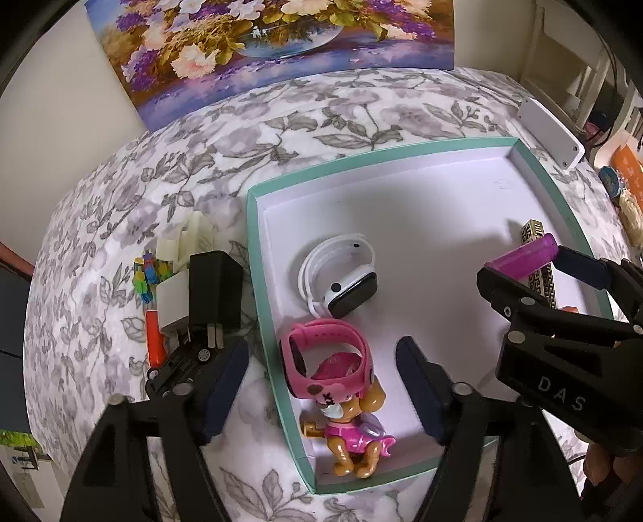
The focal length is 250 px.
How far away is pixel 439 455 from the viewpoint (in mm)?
113

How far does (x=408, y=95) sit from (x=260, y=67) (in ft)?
0.779

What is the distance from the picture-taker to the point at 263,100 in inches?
11.47

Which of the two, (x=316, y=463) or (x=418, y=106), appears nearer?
(x=316, y=463)

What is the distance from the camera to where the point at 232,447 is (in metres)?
0.147

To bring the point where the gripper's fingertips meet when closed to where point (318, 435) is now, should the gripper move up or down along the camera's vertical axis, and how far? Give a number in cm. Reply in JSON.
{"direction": "down", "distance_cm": 6.7}

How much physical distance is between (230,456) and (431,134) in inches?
14.26

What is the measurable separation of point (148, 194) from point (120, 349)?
18.8 cm

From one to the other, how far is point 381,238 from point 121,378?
290 mm

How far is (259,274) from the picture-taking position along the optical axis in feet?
0.552

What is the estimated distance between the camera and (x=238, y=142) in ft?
0.818

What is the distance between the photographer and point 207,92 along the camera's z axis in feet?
1.004

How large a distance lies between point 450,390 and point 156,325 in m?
0.208

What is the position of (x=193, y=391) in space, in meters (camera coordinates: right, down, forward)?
(-0.043, 0.039, 0.069)

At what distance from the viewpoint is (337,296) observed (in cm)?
14.2

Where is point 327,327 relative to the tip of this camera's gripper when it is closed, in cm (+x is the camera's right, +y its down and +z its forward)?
(0.4, -0.3, 2.2)

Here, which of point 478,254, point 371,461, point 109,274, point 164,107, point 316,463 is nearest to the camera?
point 371,461

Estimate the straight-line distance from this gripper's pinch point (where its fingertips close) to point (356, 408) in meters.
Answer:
0.044

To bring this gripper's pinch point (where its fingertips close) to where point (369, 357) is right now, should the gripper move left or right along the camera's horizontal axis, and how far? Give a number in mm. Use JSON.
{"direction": "right", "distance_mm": 26}

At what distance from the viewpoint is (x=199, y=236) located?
18.6 centimetres

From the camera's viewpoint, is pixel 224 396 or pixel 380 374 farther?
pixel 380 374

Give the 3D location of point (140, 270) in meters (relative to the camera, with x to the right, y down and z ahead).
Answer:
(-0.161, -0.005, 0.179)

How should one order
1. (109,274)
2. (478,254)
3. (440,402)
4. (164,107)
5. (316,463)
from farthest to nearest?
(164,107) > (109,274) > (478,254) > (316,463) > (440,402)

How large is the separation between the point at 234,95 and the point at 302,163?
258 millimetres

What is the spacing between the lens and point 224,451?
0.147 m

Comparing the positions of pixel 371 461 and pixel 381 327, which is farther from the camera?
pixel 381 327

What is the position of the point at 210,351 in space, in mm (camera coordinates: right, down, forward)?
(-80, 55, 161)
